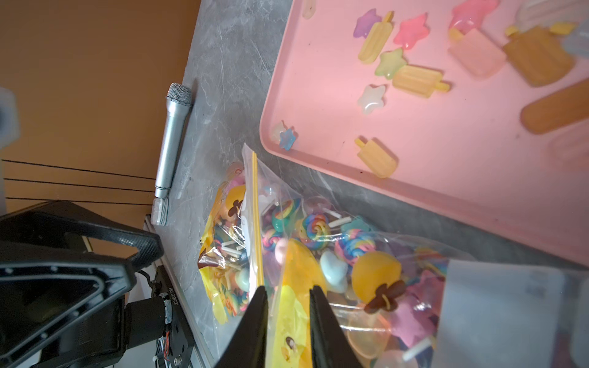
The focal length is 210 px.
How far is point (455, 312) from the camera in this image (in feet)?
0.29

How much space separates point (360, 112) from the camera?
0.17 m

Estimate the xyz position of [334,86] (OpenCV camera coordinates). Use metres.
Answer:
(0.036, -0.083, 0.187)

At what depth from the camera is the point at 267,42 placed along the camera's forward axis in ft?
0.89

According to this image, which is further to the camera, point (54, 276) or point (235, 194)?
point (235, 194)

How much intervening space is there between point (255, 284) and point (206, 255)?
9.7cm

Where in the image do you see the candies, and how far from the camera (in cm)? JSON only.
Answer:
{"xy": [316, 227], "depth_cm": 15.3}

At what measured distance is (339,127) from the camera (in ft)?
0.59

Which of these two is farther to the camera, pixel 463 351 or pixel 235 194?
pixel 235 194

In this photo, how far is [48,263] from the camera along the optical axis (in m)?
0.10

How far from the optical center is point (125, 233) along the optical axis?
0.433 feet

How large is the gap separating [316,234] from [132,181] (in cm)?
59.4

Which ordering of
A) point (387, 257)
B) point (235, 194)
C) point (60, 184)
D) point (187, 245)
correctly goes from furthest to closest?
point (60, 184) > point (187, 245) > point (235, 194) > point (387, 257)

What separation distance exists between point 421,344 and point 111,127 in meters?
0.65

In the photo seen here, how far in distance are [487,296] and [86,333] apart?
1.409 ft

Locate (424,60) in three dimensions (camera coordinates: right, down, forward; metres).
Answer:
(0.087, -0.077, 0.139)

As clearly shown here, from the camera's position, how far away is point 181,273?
1.209 feet

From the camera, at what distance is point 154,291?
15.99 inches
